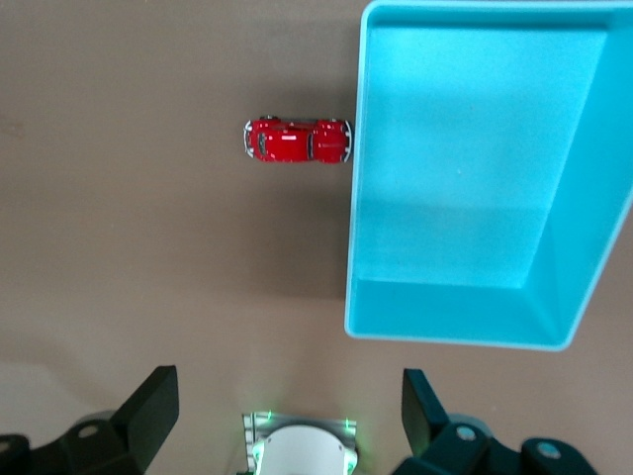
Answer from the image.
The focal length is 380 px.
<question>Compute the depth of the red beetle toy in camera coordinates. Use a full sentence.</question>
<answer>The z-distance from the camera to the red beetle toy is 392 millimetres.</answer>
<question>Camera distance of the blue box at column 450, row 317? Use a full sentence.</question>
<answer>The estimated depth of the blue box at column 450, row 317 from the camera is 445 millimetres.</answer>
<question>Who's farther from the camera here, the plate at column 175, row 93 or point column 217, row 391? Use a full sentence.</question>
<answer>I don't see the plate anywhere in the frame.</answer>
